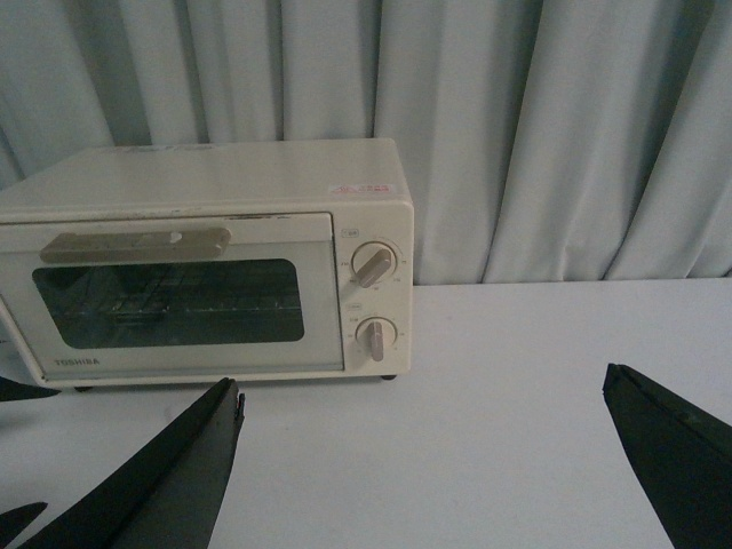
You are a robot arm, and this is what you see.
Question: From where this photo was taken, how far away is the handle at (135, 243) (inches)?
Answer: It's roughly 13.3 in from the lens.

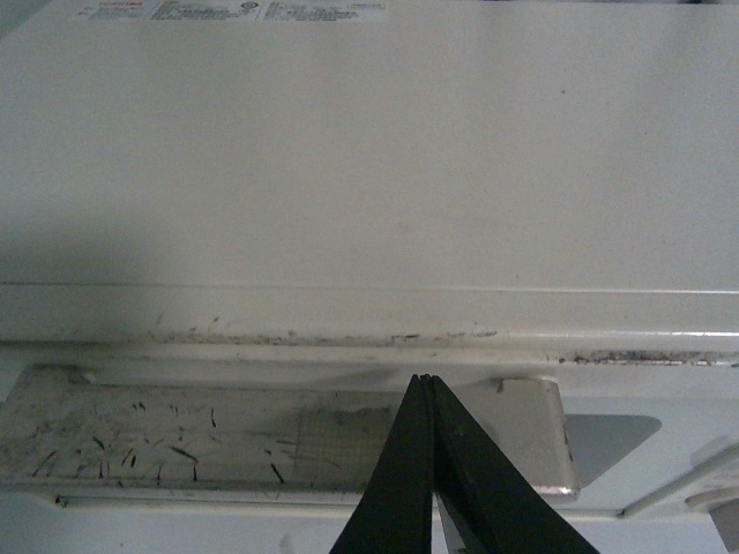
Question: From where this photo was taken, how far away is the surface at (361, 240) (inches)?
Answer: It's roughly 4.7 in from the lens.

